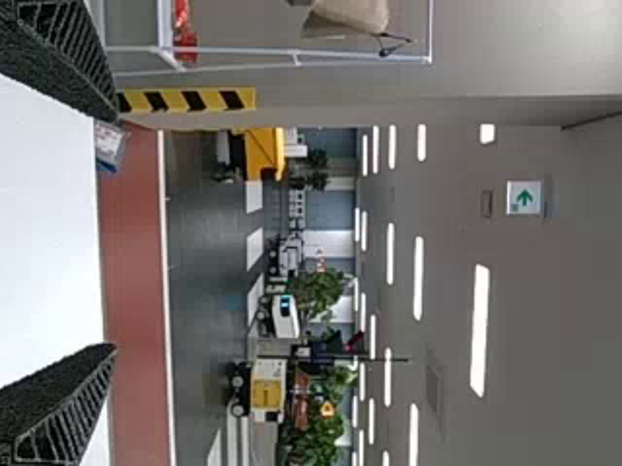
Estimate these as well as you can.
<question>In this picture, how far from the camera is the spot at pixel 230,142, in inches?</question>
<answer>183 inches</answer>
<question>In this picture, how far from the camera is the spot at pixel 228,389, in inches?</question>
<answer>208 inches</answer>
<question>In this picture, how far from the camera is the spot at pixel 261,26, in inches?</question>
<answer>78 inches</answer>
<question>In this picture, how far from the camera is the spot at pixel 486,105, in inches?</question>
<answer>85 inches</answer>
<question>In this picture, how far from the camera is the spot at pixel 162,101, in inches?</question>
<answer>80 inches</answer>
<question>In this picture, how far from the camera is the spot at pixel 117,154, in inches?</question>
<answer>78 inches</answer>
